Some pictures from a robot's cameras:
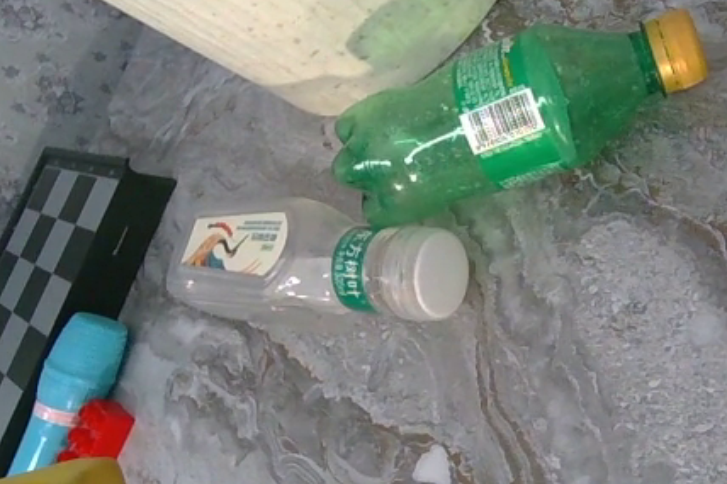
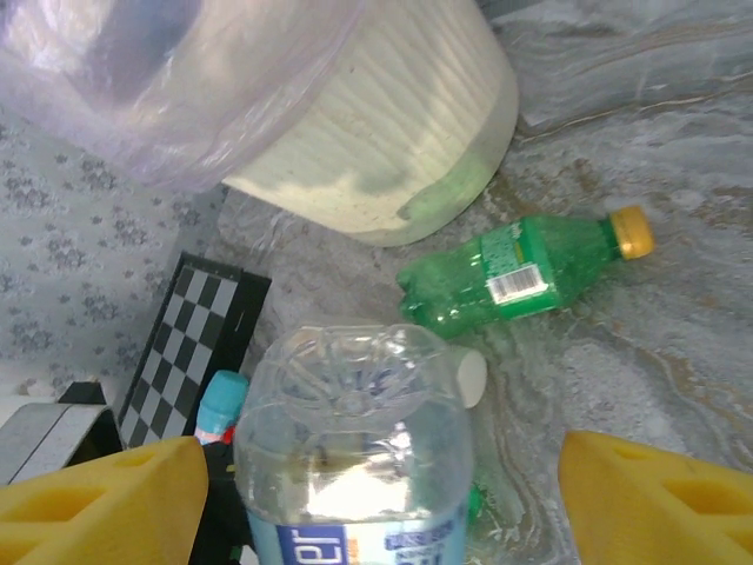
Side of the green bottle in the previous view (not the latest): right.
